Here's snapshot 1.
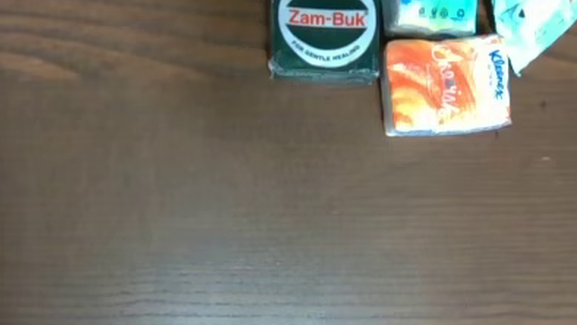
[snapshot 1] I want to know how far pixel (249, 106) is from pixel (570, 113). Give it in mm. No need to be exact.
211 millimeters
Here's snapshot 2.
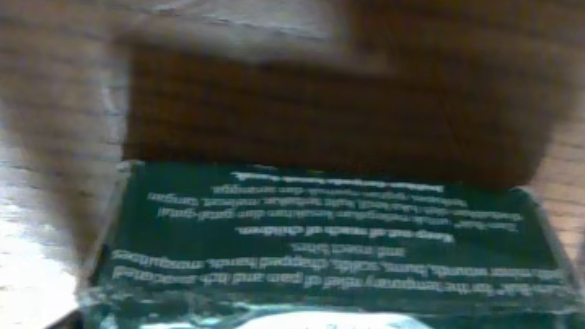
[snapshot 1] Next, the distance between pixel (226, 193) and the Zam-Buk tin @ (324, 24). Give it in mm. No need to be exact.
115 millimeters
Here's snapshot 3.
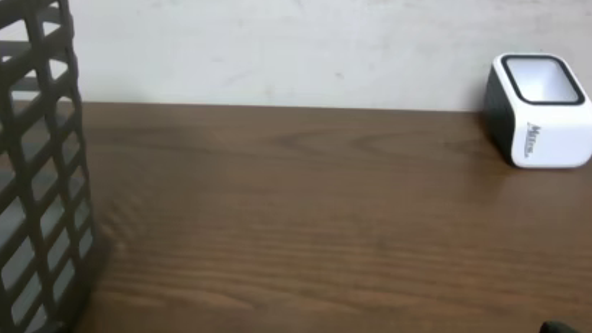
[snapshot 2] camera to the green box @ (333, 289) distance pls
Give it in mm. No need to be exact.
62 millimeters
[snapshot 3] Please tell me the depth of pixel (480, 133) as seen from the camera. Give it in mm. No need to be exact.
562 millimeters
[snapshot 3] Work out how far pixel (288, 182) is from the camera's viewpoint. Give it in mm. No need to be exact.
466 millimeters
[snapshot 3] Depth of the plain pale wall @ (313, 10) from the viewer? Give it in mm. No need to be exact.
569 millimeters
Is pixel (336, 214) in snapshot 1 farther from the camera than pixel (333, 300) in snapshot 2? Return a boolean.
true
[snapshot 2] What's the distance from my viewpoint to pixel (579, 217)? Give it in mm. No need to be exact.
90 millimeters
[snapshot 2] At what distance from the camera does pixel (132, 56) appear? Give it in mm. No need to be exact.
69 millimeters
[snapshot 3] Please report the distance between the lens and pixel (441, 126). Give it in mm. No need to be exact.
578 millimeters
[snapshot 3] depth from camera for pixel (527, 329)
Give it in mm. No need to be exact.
305 millimeters
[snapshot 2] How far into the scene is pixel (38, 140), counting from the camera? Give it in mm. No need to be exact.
77 millimeters
